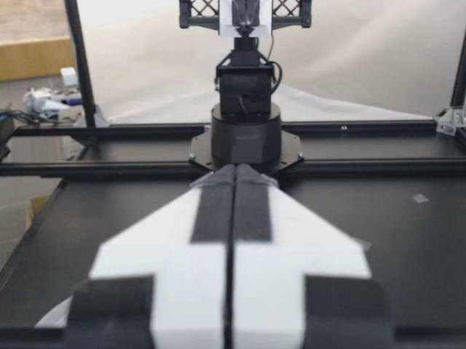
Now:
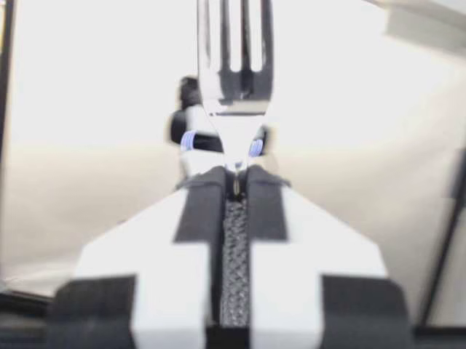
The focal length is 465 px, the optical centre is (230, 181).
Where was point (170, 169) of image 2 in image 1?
out of view
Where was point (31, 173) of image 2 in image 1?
[101, 24]
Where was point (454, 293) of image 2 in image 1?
out of view
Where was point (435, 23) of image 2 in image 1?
out of view
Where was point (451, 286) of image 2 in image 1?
out of view
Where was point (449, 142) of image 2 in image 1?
out of view
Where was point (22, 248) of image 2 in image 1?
[111, 90]
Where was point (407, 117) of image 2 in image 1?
out of view
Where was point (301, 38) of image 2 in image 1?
out of view
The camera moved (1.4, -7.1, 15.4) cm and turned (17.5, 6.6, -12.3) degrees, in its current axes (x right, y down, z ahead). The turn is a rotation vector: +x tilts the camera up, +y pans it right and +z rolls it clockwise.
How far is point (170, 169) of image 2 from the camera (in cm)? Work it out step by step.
In image 1: out of view, so can't triangulate
Depth by eye ≈ 78.2 cm
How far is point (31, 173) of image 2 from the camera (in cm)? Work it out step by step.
In image 1: (101, 24)
Lens distortion: small
With the camera's turn undone = (101, 24) rotated by (-17.5, -6.6, 12.3) degrees = (72, 140)
Parallax in x = 72 - 31 = 41 px
Pixels from centre = 72 - 230 = -158 px
Depth = (focal length · move right - pixels from centre · move ahead) / parallax = (465 · 1.4 - (-158) · 15.4) / 41 = (651 - (-2433.2)) / 41 = 3084.2 / 41 = 75.2 cm
